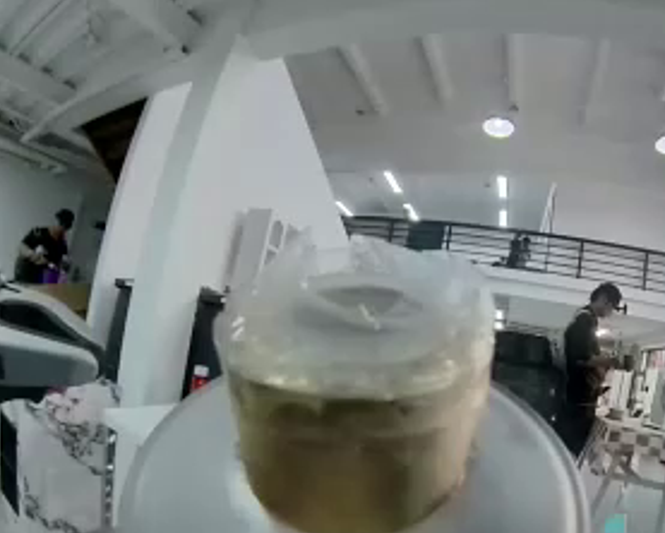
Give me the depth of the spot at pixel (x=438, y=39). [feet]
18.4 ft
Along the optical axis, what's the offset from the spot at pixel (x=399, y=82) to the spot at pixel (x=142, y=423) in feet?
-18.7 ft
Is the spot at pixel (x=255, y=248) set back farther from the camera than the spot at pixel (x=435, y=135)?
no
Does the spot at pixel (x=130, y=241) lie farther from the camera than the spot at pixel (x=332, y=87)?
no
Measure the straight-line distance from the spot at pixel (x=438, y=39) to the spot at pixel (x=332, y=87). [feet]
7.6 ft
